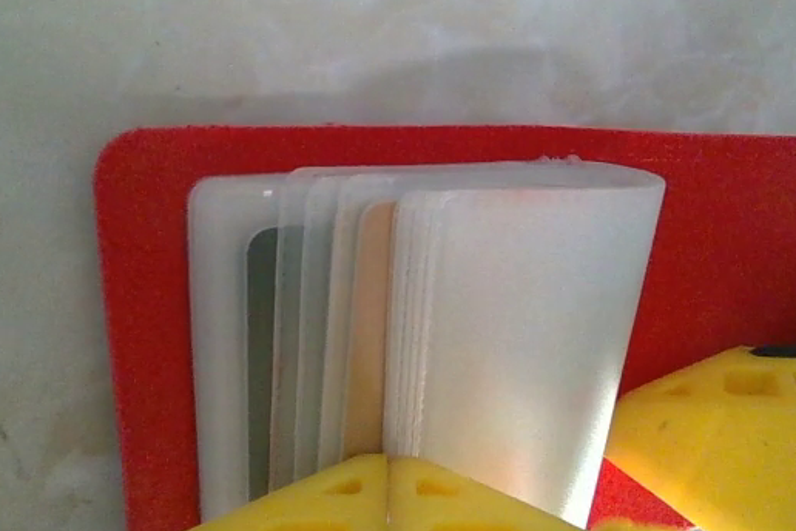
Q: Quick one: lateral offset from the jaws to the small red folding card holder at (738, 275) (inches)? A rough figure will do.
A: right: 3 inches
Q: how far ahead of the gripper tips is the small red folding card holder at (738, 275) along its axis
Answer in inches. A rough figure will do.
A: 2 inches
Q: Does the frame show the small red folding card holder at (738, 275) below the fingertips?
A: no
